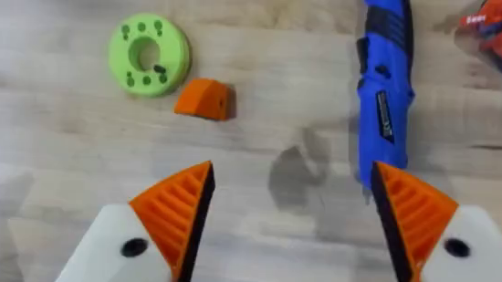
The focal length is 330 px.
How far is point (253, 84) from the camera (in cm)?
37.2
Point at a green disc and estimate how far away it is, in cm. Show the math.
Location: (146, 28)
Endpoints: (109, 55), (191, 55)
Span in pixels = 191 - 109 = 82 px
Actual span ≈ 9.1 cm
Depth = focal length · actual span / span in pixels = 330 · 9.1 / 82 = 36.6 cm
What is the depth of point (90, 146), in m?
0.40
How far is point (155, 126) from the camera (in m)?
0.39
